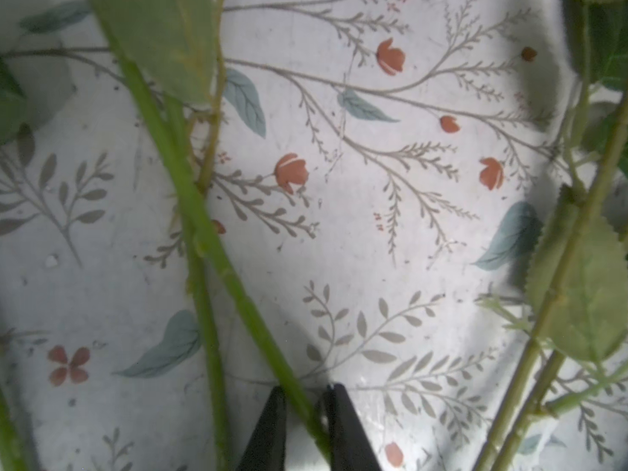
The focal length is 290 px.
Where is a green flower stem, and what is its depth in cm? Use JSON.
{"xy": [191, 200], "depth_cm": 8.8}
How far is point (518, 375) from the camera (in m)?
0.10
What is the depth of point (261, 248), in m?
0.10
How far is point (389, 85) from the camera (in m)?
0.10
